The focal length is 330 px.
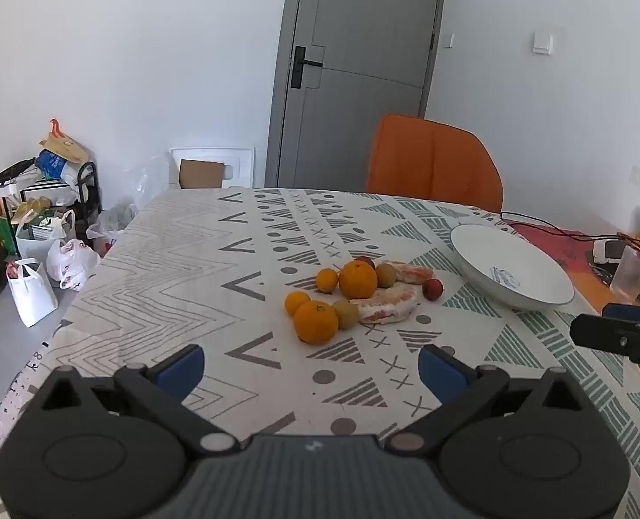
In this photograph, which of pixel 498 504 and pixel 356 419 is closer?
pixel 498 504

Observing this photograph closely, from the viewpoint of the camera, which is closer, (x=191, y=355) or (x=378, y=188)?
(x=191, y=355)

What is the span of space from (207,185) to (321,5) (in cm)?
114.8

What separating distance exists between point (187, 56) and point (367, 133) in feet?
3.490

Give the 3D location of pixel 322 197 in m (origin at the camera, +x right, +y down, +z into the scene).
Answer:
(0.004, -0.111, 0.571)

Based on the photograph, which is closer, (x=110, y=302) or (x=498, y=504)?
(x=498, y=504)

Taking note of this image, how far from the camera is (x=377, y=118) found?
168.2cm

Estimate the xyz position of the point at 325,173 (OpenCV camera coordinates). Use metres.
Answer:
(0.032, -0.484, 1.795)

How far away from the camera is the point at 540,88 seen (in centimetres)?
88.3

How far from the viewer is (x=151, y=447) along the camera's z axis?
0.050 meters

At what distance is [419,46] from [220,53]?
1090mm

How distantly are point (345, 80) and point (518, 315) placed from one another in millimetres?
1577

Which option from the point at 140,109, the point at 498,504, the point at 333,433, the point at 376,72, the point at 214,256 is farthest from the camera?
the point at 376,72

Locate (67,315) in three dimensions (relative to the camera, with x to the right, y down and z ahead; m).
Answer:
(-0.239, 0.051, 0.237)

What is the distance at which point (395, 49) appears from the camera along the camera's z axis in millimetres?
1485

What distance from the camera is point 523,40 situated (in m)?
0.898

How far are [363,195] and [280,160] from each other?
1207 millimetres

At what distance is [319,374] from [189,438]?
0.646 feet

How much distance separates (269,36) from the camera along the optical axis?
1340 millimetres

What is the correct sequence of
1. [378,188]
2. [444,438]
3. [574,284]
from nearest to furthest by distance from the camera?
1. [444,438]
2. [574,284]
3. [378,188]

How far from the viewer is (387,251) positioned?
42.7cm

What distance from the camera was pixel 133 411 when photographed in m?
0.072

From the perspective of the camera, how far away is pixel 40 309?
1007 mm
